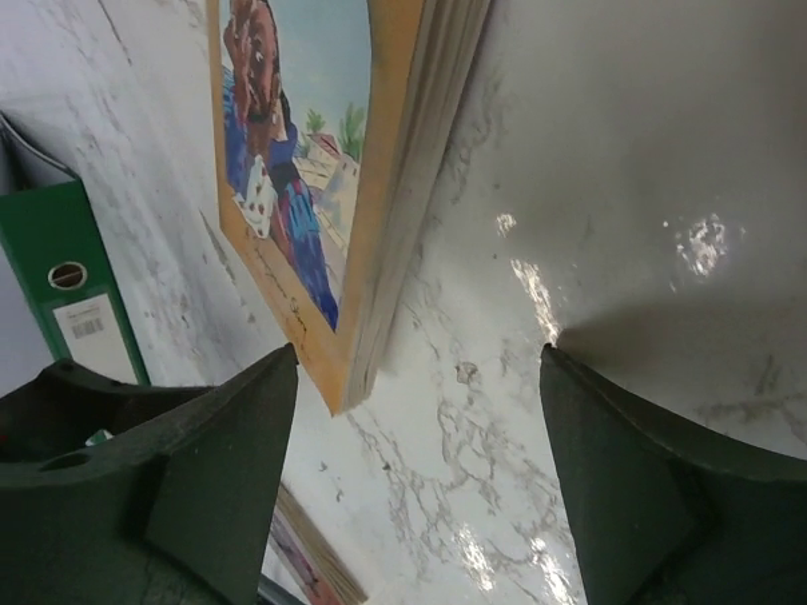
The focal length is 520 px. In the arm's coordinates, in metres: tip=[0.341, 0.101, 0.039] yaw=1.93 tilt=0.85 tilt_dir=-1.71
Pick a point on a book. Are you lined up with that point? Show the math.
Book: pixel (342, 62)
Where the gripper would land, going straight down: (480, 322)
Offset right in the image: about -0.034 m
Offset up in the image: about 0.077 m
Image right, in the arm's axes = (cos(yaw), sin(yaw)) = (cos(1.93), sin(1.93)) = (-0.352, 0.936)
Image up, in the arm's axes = (-sin(yaw), cos(yaw)) = (-0.936, -0.352)
Move = offset right * image right + offset up * image up = -0.034 * (-0.352, 0.936) + 0.077 * (-0.936, -0.352) = (-0.060, -0.059) m
Goal = tip + move = (0.341, 0.101) + (-0.060, -0.059) = (0.281, 0.042) m
Distance to move = sqrt((-0.060)^2 + (-0.059)^2) = 0.084 m
Lined up (within 0.02 m)? 0.084 >= 0.02, so no
